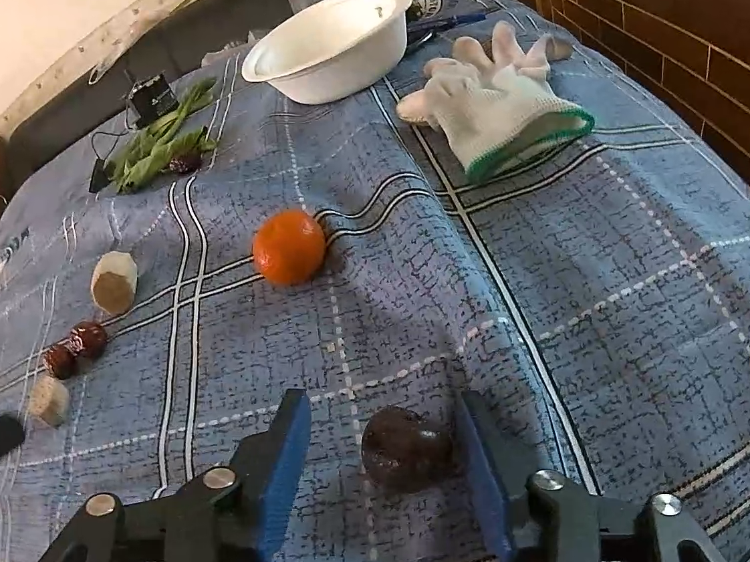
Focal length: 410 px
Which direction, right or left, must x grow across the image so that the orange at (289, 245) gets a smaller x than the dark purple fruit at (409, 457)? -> Right.
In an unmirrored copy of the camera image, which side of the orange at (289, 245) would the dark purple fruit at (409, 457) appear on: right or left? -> Right.
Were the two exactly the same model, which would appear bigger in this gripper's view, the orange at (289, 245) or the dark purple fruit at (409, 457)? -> The dark purple fruit.
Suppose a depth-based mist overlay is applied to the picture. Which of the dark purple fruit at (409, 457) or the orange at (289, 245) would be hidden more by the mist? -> The orange.
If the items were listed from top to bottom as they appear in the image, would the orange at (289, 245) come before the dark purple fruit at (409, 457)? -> Yes.
